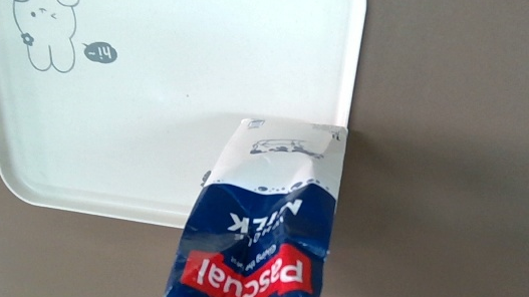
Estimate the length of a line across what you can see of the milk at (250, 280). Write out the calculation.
True span ≈ 5.2 cm
Endpoints: (170, 274), (323, 286)
Apparent span = √((323 - 170)² + (286 - 274)²) = 153 px
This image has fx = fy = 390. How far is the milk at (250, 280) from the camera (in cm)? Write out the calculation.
Distance = focal length · true span / apparent span = 390 · 5.2 / 153 = 13.3 cm
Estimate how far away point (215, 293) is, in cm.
13.2
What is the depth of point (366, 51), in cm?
28.2
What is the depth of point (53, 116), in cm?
34.0
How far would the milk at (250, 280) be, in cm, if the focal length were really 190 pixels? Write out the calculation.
Distance = focal length · true span / apparent span = 190 · 5.2 / 153 = 6.5 cm
